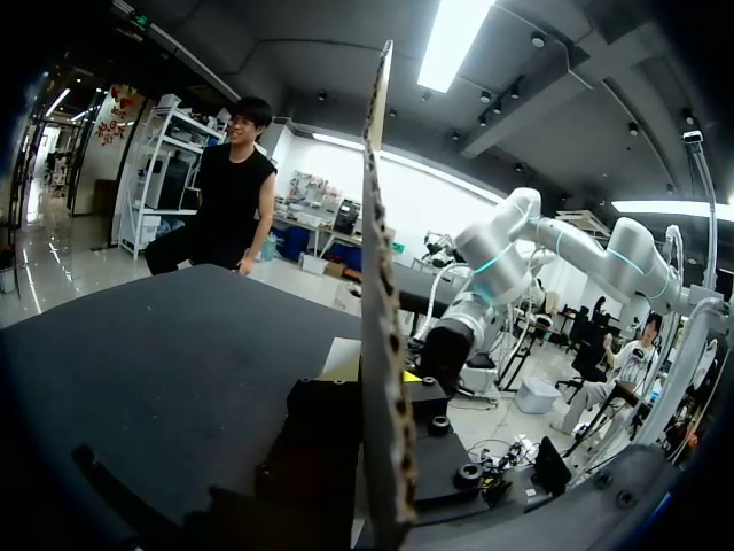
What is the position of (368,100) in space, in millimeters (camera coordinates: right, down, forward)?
(-9, -3158, 3744)

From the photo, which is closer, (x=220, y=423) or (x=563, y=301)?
(x=220, y=423)

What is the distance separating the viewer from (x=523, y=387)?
166.9 cm

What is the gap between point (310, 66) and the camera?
2.831 metres

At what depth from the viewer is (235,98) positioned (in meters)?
2.996

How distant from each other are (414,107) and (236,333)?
4.450m

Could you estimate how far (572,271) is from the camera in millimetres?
4594

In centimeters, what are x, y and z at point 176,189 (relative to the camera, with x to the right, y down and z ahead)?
(-242.7, -99.8, 220.9)

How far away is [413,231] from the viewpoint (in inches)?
193.49

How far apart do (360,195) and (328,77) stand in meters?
2.504

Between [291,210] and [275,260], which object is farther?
[291,210]

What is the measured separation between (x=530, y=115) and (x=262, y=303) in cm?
323.9

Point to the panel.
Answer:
(379, 287)

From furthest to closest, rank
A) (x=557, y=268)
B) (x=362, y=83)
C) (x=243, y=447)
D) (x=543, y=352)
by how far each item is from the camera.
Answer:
1. (x=557, y=268)
2. (x=543, y=352)
3. (x=362, y=83)
4. (x=243, y=447)

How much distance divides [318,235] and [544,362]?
15.567 ft

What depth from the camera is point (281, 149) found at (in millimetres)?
4444

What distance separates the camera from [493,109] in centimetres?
248.5

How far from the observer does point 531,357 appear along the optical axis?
3.222 m
